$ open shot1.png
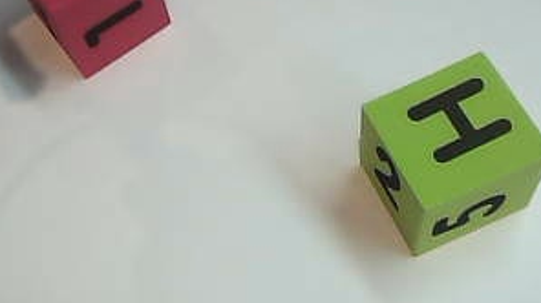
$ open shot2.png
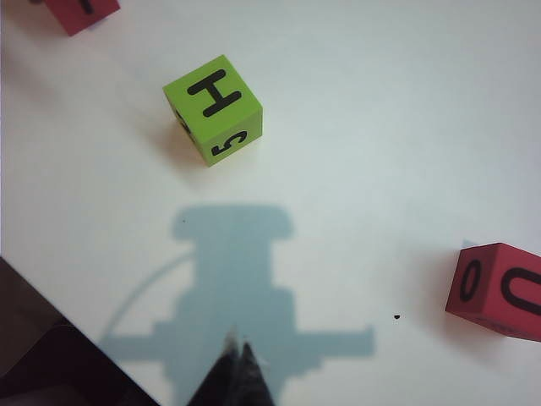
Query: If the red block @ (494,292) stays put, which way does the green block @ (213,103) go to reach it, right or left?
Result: right
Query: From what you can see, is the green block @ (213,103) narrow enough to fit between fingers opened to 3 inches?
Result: yes
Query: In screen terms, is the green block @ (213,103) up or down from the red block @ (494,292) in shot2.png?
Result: up
